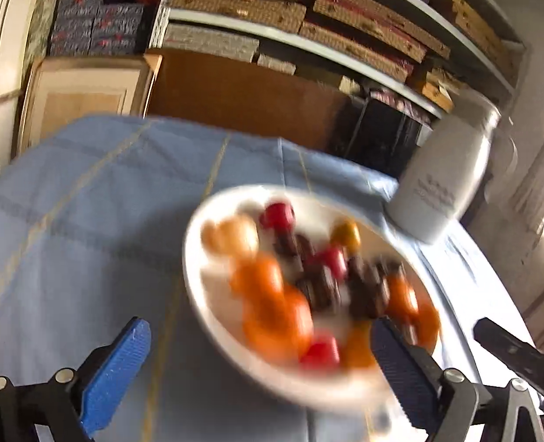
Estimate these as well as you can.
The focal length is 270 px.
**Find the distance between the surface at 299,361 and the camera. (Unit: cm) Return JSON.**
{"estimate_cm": 16.1}

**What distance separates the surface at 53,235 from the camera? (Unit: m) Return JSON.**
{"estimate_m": 0.193}

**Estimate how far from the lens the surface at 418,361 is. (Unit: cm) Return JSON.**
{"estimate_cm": 7.1}

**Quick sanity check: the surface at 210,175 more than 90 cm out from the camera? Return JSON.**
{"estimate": false}

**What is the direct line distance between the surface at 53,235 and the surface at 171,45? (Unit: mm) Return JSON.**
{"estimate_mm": 1051}

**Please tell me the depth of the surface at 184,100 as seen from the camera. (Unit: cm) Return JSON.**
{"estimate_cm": 99.2}

